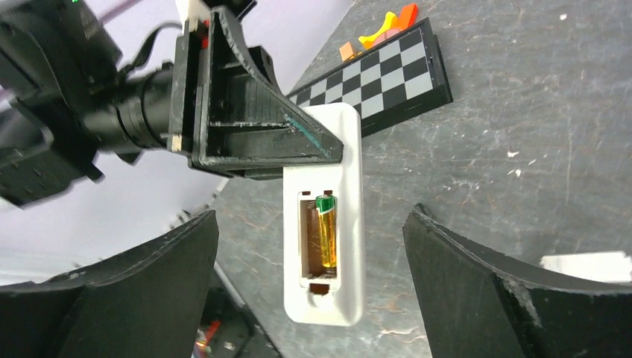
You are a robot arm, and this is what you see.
- What is the Euclidean distance from the gripper fingertips to the folding checkerboard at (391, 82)? Report lengths in centimetres. Just the number.
= 38.5
- Does the gold battery at (326, 201) lie closer than 8cm to the tips of the claw?
= Yes
